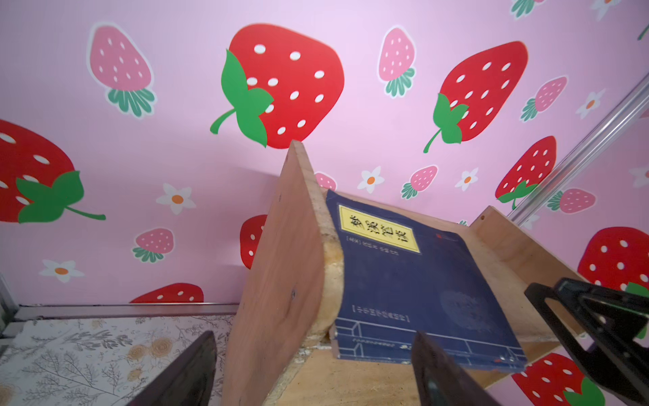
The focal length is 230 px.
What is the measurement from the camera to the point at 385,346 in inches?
6.10

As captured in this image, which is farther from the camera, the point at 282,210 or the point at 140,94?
the point at 140,94

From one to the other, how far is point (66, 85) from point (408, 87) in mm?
500

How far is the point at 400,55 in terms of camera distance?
0.371m

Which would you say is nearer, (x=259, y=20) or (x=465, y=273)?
(x=465, y=273)

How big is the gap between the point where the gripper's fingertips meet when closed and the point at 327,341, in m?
0.072

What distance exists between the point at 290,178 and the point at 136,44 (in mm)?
258

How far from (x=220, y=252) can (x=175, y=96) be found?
305 millimetres

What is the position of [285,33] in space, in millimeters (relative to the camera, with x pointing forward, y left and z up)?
(317, 42, 236)

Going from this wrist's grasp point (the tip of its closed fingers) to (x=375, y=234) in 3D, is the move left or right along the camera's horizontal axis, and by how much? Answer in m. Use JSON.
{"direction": "right", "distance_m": 0.060}

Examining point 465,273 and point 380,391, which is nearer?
point 465,273

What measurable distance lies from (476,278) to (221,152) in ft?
1.306

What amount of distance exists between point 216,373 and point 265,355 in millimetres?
355

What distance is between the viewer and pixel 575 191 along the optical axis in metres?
0.614

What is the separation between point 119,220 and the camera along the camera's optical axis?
410mm

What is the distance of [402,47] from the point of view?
36.5 centimetres

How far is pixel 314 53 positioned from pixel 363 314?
343 mm

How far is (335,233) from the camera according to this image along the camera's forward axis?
0.160 metres

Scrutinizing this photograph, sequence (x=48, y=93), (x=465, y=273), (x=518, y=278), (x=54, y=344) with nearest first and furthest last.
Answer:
(x=465, y=273) → (x=48, y=93) → (x=518, y=278) → (x=54, y=344)

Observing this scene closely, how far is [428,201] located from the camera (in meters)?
0.593

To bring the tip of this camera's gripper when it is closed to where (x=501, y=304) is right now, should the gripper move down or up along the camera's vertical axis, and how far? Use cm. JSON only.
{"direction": "down", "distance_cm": 5.4}

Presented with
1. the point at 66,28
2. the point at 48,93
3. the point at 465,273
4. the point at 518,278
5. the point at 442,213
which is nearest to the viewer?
the point at 465,273

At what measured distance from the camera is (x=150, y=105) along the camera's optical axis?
324mm

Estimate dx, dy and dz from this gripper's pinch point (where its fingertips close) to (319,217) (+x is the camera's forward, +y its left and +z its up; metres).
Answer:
(0.074, -0.004, 0.048)

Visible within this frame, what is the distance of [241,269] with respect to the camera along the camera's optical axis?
1.841ft

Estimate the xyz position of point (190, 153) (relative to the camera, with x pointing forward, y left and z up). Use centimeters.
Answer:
(37.8, 20.7, 9.3)

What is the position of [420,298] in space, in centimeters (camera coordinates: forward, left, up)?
(19.1, -8.9, -6.7)
